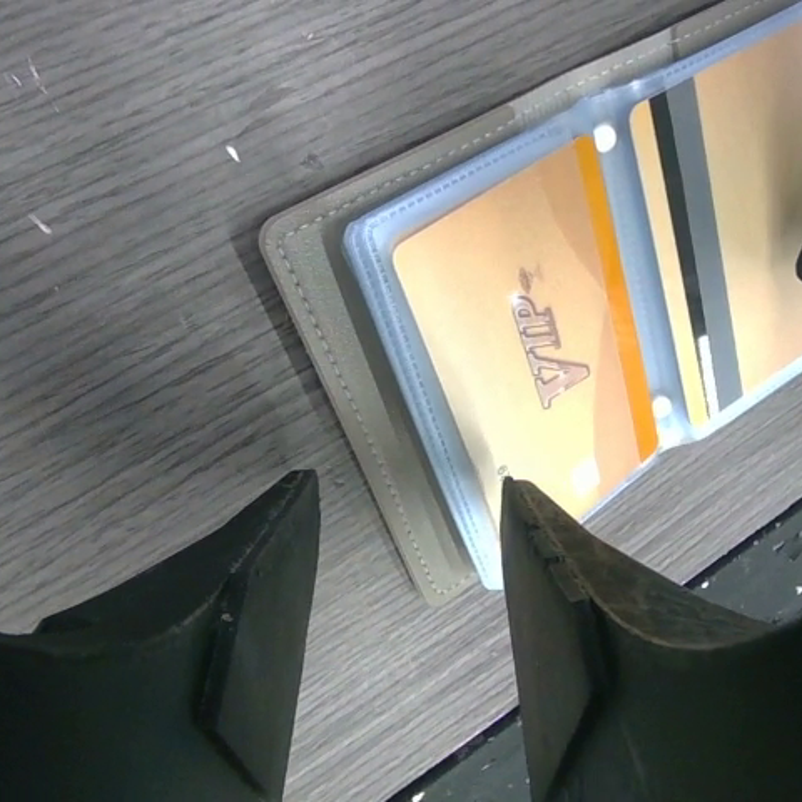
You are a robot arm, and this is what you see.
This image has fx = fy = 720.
Prompt: am I lined up on the gold card located at (510,268) to within 1.9 centimeters
Yes or no?
Response: no

Prompt: am I lined up on the card holder located at (553,309) to within 2.5 centimeters
Yes or no?
Response: no

Prompt: How far away along the pointing direction is the card holder located at (553,309) from the gripper fingertips?
Response: about 3.6 centimeters

